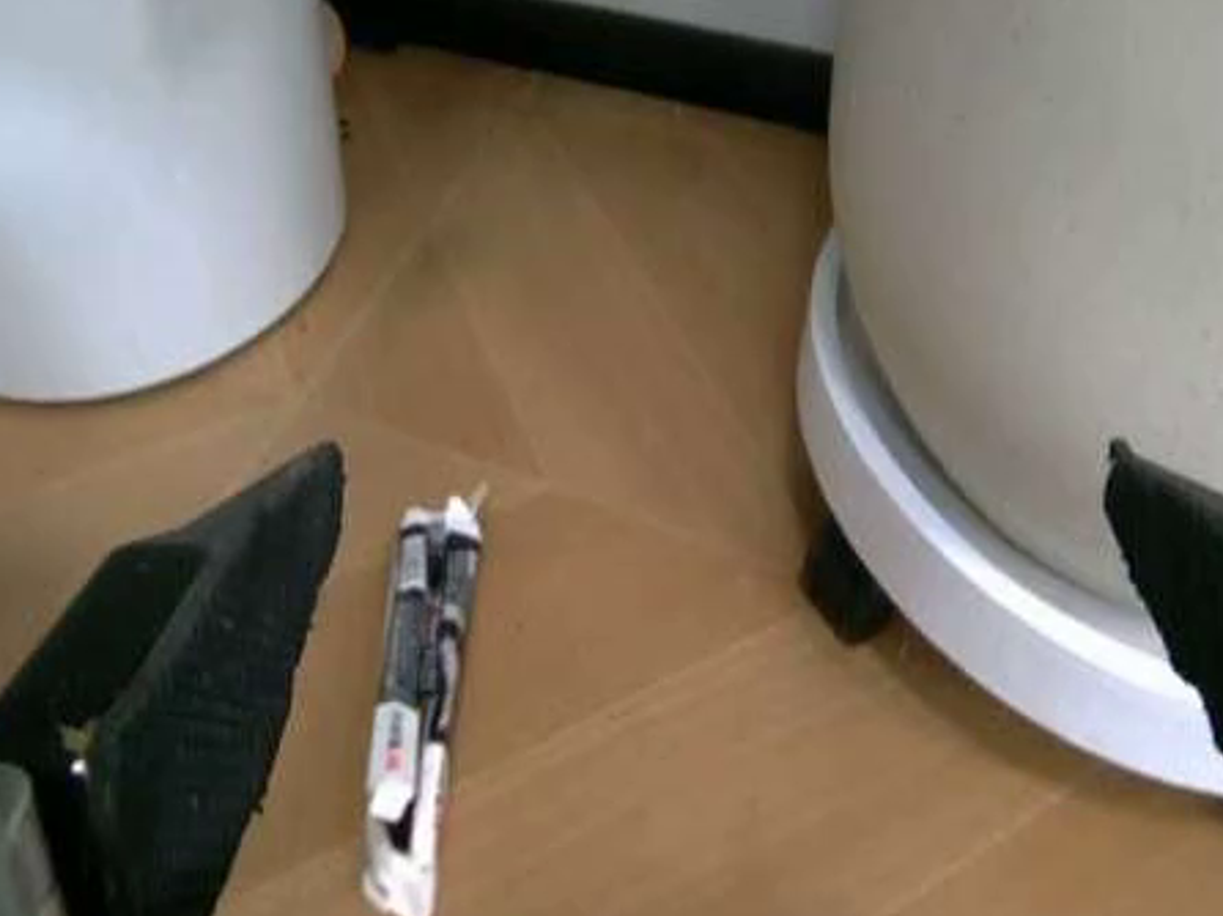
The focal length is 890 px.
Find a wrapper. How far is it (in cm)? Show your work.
Pixel: (418, 700)
Edge pixels: (380, 697), (456, 707)
Apparent size = √((456 − 380)² + (707 − 697)²) = 77 px
Actual size ≈ 4.0 cm
Distance from the camera = focal length × actual size / apparent size = 890 × 4.0 / 77 = 46.2 cm
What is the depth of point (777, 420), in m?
0.640
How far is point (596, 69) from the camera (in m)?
0.932
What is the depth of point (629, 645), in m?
0.528
